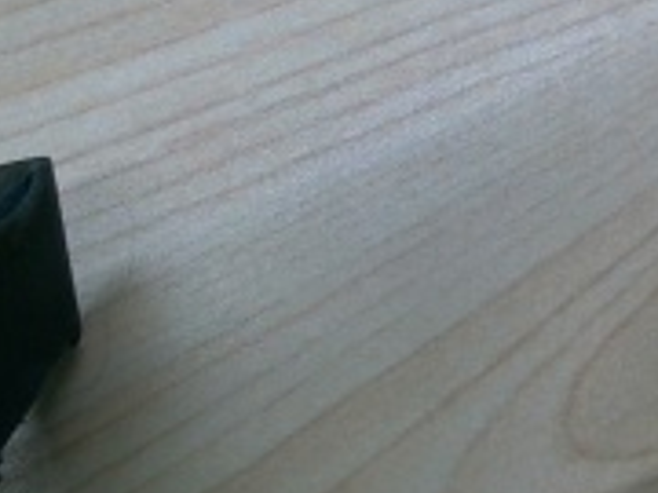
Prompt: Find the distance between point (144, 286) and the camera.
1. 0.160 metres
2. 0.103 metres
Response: 2

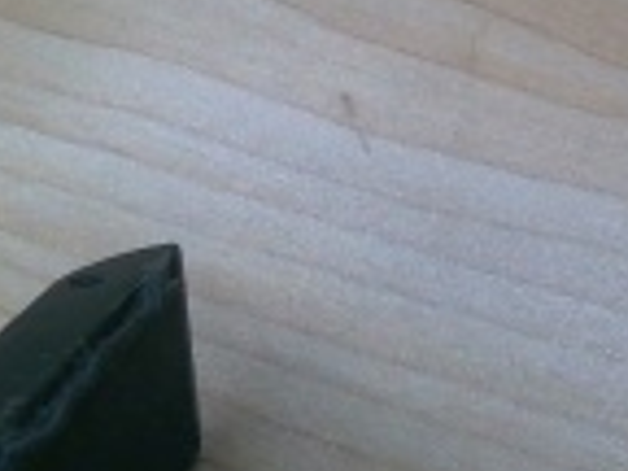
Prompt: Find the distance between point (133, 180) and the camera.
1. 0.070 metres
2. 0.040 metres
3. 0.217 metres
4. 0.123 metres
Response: 4

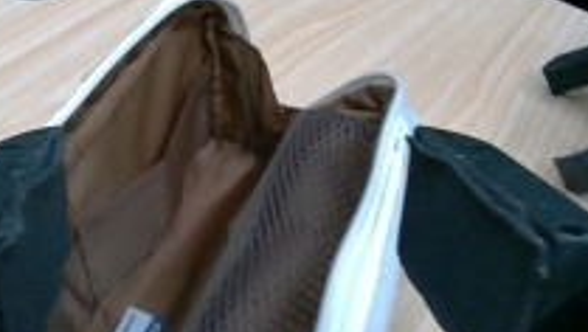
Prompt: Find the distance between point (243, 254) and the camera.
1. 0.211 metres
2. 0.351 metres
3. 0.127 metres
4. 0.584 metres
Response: 1

